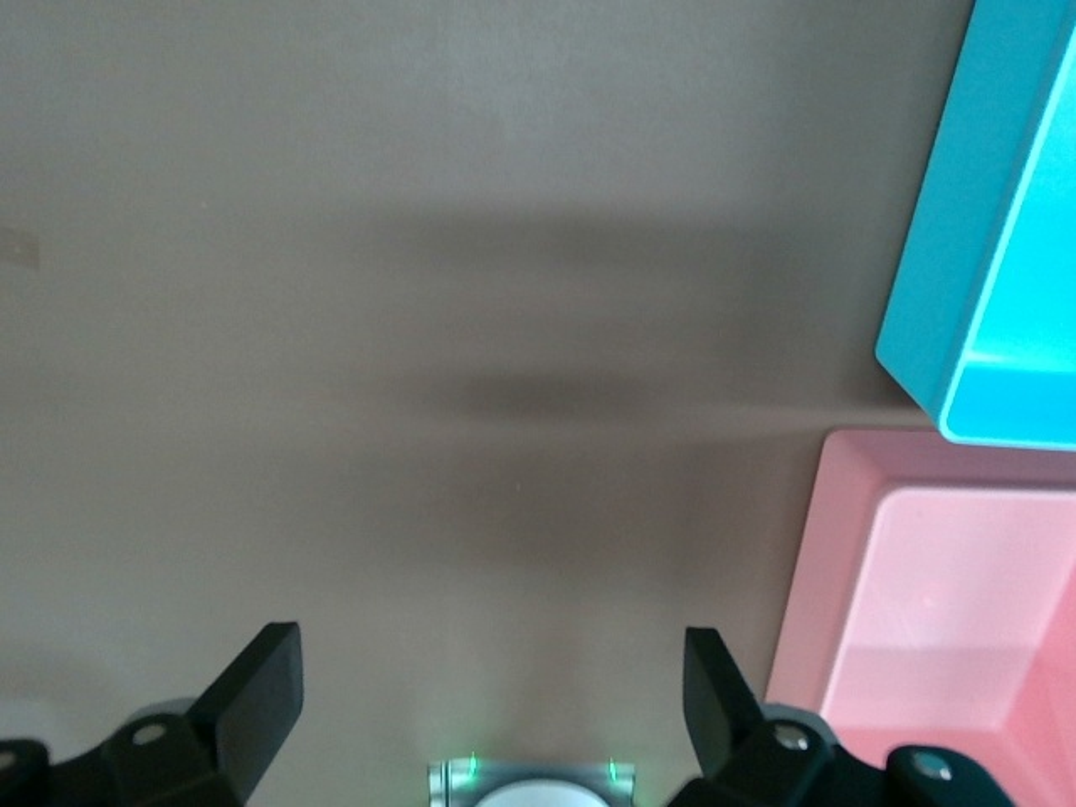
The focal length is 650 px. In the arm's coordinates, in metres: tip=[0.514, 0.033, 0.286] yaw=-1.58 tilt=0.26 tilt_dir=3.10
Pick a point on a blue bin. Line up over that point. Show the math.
Blue bin: at (996, 172)
Where the gripper would land: (524, 333)
Gap right in the picture ≈ 0.238 m
Gap up in the picture ≈ 0.104 m
Picture right, in the arm's axes = (cos(yaw), sin(yaw)) = (cos(-1.58), sin(-1.58)) = (-0.009, -1.000)
Picture up, in the arm's axes = (-sin(yaw), cos(yaw)) = (1.000, -0.009)
Move = gap right × picture right + gap up × picture up = 0.238 × (-0.009, -1.000) + 0.104 × (1.000, -0.009) = (0.102, -0.239) m
New position = tip + move = (0.514, 0.033) + (0.102, -0.239) = (0.616, -0.206) m
Length of the move = √(0.102² + (-0.239)²) = 0.260 m
Already lined up (within 0.02 m)? 0.260 ≥ 0.02, so no
